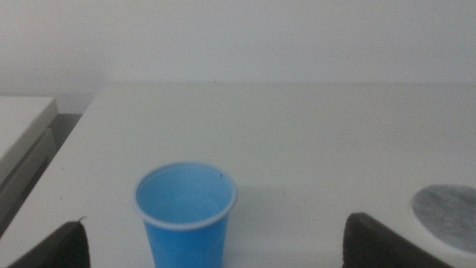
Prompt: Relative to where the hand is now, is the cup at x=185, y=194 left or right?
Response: Left

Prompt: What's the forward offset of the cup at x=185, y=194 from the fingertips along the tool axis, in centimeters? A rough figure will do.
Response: 17cm

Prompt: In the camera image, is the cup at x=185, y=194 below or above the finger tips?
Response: Above

